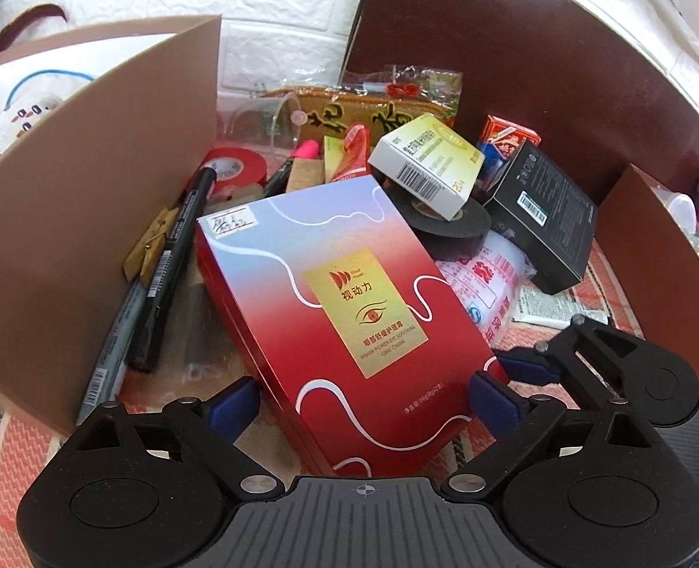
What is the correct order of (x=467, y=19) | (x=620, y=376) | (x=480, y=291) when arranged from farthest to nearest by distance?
(x=467, y=19)
(x=480, y=291)
(x=620, y=376)

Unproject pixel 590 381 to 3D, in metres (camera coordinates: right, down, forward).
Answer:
(0.109, 0.044, 0.130)

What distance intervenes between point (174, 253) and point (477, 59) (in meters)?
0.305

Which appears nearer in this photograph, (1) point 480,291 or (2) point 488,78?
(1) point 480,291

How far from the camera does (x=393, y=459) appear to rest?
0.124 meters

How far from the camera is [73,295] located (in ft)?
0.372

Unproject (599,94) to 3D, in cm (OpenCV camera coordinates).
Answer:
(26.8, -21.1, 27.3)

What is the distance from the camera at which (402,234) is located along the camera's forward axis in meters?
0.168

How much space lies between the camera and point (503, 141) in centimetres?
31.8

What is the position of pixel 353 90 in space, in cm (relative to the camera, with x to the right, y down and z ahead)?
(0.2, -18.0, 29.6)

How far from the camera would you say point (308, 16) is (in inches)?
10.24

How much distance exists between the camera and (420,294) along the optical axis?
0.160 meters

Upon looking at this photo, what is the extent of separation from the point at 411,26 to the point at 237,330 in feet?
0.960

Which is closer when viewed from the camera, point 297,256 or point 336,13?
point 297,256

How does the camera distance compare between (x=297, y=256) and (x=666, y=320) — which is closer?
(x=297, y=256)

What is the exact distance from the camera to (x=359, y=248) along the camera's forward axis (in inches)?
6.30

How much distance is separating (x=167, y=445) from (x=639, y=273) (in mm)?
434

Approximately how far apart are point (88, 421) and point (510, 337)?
0.238 metres

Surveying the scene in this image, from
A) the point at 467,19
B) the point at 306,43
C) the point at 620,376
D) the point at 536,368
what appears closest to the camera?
the point at 620,376

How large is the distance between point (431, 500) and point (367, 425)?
74 mm

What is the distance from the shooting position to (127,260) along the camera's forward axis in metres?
0.160

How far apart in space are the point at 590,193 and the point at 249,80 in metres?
0.420

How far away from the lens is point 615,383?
0.126 m
